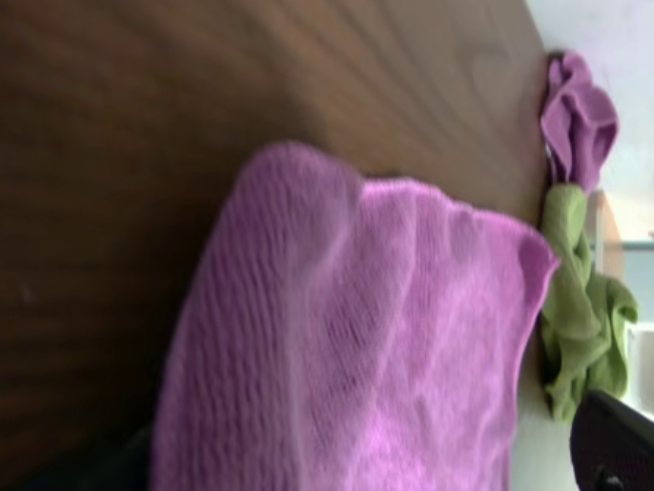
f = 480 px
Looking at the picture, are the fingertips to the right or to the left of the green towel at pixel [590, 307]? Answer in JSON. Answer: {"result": "left"}
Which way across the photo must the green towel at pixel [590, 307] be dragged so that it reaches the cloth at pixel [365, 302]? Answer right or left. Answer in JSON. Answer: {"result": "left"}
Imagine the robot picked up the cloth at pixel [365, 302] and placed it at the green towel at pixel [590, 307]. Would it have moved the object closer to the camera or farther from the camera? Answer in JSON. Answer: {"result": "farther"}
